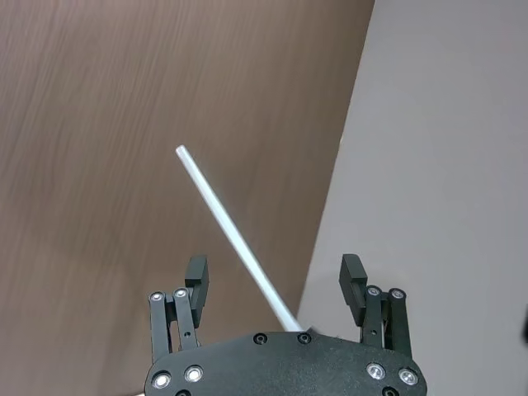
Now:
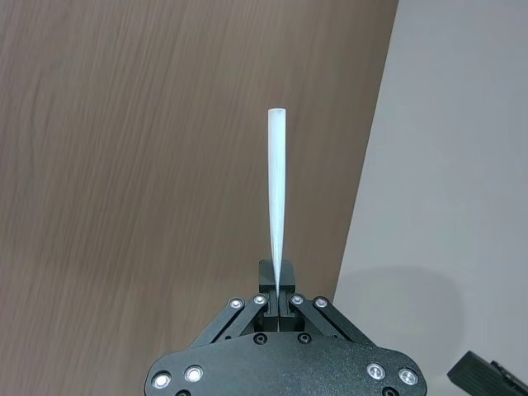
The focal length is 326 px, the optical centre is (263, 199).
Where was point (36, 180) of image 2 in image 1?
[66, 183]
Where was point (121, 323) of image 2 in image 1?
[127, 286]
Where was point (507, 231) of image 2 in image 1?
[445, 220]
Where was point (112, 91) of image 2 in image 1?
[116, 120]
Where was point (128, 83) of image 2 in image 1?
[127, 113]
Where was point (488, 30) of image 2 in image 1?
[432, 50]
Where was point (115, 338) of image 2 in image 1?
[122, 297]
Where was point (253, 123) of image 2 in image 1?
[230, 134]
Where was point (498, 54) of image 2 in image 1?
[439, 71]
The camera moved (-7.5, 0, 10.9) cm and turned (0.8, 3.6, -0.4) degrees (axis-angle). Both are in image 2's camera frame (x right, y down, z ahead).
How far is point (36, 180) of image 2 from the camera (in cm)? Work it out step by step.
Match in image 1: (66, 183)
Lens distortion: small
With the camera's turn undone = (66, 183) rotated by (-0.8, -3.6, 0.4) degrees = (37, 185)
Shift in y = 185 - 180 = 5 px, too small to triangulate
Depth by eye ≈ 24.9 cm
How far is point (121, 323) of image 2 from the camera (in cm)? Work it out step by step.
Match in image 1: (127, 286)
Lens distortion: small
With the camera's turn undone = (127, 286) rotated by (-0.8, -3.6, 0.4) degrees = (101, 292)
Shift in y = 292 - 323 = -31 px
Pixels from centre = 292 - 199 = 93 px
Depth = (focal length × move down - pixels from centre × move ahead) / shift = (326 × 0 - 93 × 10.9) / (-31) = (0 - 1013.7) / (-31) = -1013.7 / (-31) = 32.7 cm
